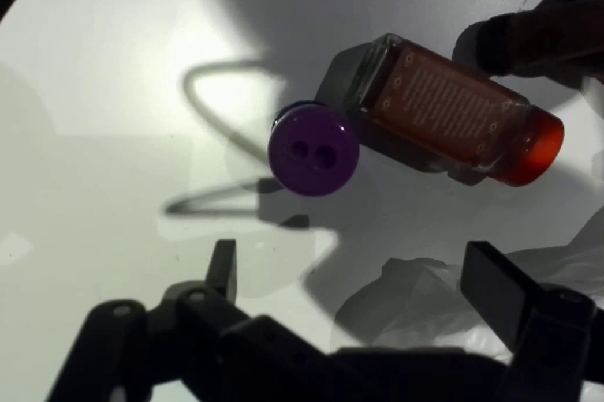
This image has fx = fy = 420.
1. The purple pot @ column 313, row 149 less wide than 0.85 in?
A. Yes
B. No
B. No
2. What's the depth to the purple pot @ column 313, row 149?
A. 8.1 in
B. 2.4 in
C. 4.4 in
A. 8.1 in
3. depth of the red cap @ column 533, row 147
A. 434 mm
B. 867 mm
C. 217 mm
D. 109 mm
C. 217 mm
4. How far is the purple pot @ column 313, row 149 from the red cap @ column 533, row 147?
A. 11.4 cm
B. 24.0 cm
A. 11.4 cm
